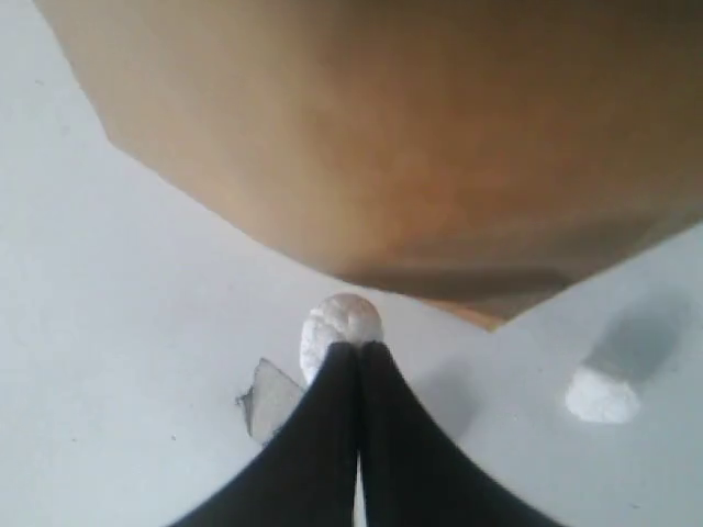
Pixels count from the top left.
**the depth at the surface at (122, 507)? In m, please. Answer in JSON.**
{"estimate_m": 0.162}

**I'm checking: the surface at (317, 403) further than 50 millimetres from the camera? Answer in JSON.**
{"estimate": true}

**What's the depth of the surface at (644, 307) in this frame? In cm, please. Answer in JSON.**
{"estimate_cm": 17.6}

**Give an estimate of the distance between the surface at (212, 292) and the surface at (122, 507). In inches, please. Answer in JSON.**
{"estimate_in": 2.7}

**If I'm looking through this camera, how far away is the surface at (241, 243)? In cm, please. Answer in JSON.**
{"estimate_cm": 18.0}

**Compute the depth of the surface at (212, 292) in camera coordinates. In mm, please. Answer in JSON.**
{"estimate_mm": 177}

